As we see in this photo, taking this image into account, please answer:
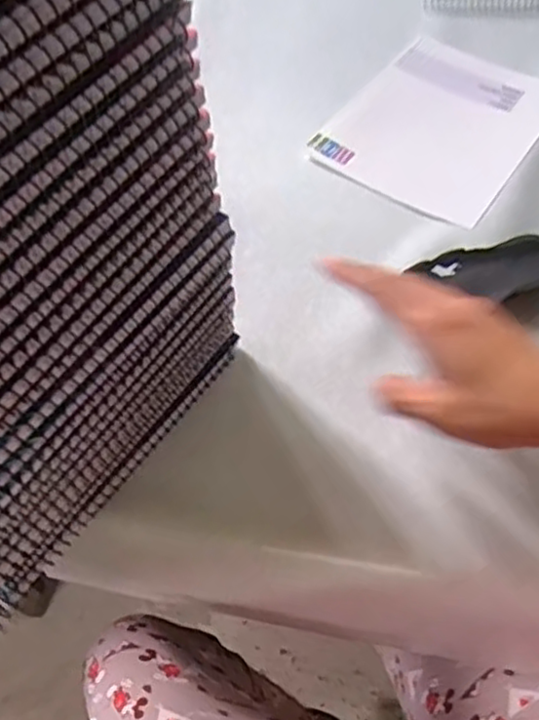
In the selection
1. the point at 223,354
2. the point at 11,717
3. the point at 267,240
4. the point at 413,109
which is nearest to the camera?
the point at 223,354

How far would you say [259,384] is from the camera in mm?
420

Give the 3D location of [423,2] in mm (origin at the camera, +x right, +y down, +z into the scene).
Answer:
(143, -329, 643)

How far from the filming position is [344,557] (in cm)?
36.0

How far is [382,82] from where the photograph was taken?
1.913ft

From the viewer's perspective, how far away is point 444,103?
56.1cm

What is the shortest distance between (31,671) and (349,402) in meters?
0.899

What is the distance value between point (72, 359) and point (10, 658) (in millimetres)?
956

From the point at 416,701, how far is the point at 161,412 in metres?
0.328

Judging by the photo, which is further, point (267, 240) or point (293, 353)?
point (267, 240)

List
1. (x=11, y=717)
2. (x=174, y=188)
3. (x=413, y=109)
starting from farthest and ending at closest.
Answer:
(x=11, y=717) → (x=413, y=109) → (x=174, y=188)

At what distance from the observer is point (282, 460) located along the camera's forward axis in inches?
15.37

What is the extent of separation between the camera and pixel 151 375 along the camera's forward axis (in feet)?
1.132

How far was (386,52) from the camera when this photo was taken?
0.608m

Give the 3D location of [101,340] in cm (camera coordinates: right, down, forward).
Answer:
(-7.1, -0.8, 29.2)

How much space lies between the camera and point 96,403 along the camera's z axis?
312 millimetres

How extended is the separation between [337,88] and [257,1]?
14.9 centimetres

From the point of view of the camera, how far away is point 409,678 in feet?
1.744

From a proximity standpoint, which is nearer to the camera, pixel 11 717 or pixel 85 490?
pixel 85 490

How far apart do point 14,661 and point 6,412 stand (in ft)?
3.150

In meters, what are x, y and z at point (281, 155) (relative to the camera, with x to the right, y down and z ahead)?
(0.009, -0.156, 0.533)

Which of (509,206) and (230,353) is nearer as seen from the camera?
(230,353)

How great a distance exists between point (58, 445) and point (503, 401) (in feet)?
0.647
